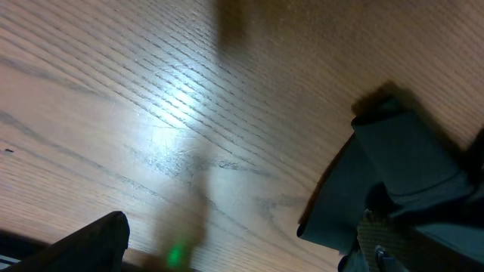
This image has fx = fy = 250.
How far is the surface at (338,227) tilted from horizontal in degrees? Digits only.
14
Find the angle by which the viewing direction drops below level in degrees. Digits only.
61
